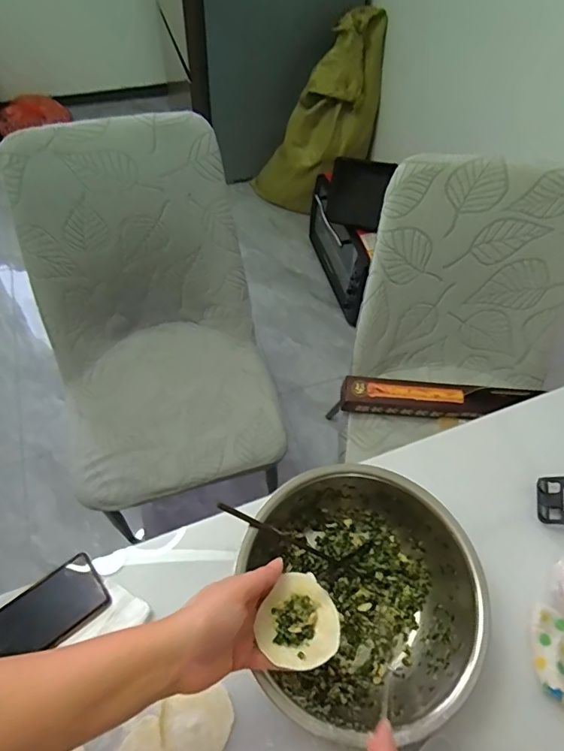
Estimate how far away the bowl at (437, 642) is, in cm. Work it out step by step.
Opposite edges: (360, 464), (360, 749)
Actual span ≈ 32.9 cm
Span in the image = 749 - 464 = 285 px
Focal length ≈ 470 px
Distance from the camera = focal length · actual span / span in the image = 470 · 32.9 / 285 = 54.3 cm
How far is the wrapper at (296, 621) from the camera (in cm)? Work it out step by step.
Opposite edges: (295, 571), (295, 671)
Actual span ≈ 9.0 cm
Span in the image = 671 - 571 = 100 px
Distance from the camera = focal length · actual span / span in the image = 470 · 9.0 / 100 = 42.3 cm
